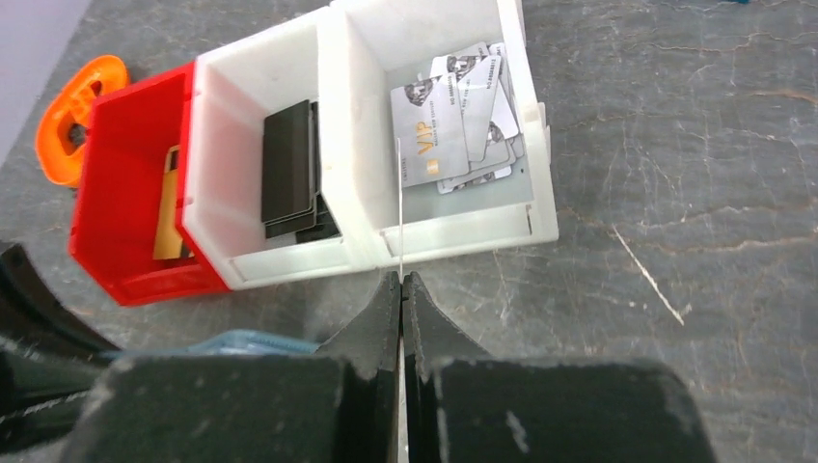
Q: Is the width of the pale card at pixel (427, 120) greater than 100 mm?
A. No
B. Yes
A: A. No
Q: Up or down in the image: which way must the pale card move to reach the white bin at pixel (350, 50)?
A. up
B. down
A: A. up
